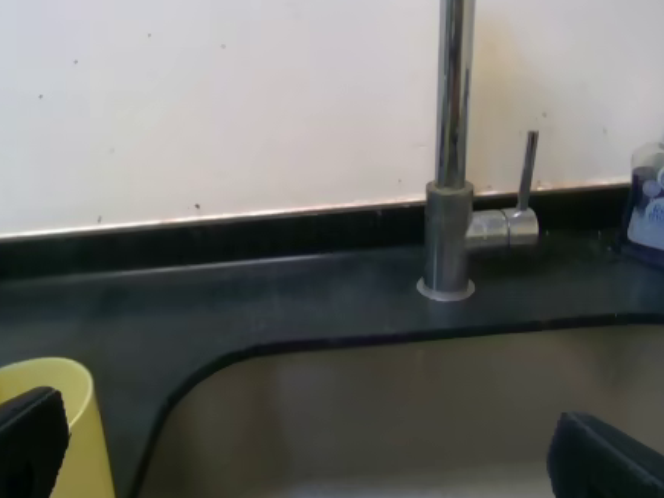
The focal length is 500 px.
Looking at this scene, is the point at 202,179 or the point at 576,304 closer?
the point at 576,304

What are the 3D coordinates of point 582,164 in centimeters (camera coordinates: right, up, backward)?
(24.6, 8.3, -50.3)

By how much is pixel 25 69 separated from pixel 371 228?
1.153 feet

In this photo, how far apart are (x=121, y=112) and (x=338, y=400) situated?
1.061 feet

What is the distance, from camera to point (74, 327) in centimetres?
42.7

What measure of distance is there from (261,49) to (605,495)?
43.0 centimetres

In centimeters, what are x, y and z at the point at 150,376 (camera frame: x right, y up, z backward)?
(-13.4, -9.4, -36.1)

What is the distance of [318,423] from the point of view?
369 mm

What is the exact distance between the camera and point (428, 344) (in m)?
0.379

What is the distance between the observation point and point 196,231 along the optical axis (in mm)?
494

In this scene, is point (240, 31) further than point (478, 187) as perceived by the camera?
No

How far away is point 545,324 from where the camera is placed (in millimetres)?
393

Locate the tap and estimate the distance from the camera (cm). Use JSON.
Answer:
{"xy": [448, 170], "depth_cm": 38.7}

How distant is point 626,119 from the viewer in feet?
1.601

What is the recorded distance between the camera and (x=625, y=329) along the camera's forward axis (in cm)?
39.6

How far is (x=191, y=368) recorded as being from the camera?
0.364 metres

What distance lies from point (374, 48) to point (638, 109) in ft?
0.849

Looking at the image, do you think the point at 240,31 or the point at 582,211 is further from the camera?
the point at 582,211
